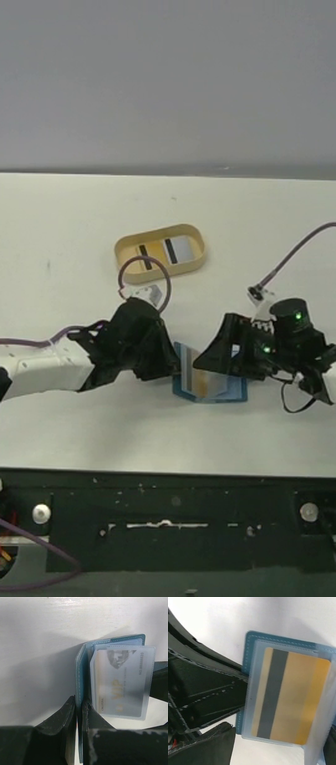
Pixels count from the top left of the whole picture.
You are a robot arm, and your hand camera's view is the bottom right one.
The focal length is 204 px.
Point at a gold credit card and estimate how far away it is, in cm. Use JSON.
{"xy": [285, 689], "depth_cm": 14.9}
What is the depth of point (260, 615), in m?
0.226
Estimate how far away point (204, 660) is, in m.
0.160
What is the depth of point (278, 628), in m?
0.210
